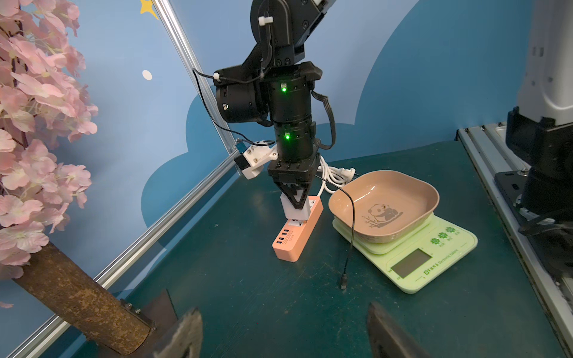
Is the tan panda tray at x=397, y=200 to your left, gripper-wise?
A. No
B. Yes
A
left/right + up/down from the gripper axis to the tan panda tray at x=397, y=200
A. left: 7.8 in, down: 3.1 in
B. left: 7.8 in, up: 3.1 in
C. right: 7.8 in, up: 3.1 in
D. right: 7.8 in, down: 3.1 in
D
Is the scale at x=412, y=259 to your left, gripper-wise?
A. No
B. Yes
A
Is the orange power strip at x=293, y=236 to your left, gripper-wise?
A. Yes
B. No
B
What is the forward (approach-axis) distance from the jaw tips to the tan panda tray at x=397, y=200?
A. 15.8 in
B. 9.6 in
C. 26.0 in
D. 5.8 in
B
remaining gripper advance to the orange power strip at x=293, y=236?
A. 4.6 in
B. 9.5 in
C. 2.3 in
B
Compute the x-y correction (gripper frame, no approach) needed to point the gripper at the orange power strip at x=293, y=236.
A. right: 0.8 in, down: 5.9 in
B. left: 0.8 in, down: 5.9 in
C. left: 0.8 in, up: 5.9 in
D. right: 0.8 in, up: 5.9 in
A
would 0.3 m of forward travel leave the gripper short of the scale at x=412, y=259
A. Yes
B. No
B
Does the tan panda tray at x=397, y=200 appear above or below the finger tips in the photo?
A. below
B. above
B
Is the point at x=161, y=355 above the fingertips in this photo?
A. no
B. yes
A
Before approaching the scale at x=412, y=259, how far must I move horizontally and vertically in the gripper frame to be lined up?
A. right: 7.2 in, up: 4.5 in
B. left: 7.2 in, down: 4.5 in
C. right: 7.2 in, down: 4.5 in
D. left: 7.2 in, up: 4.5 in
C
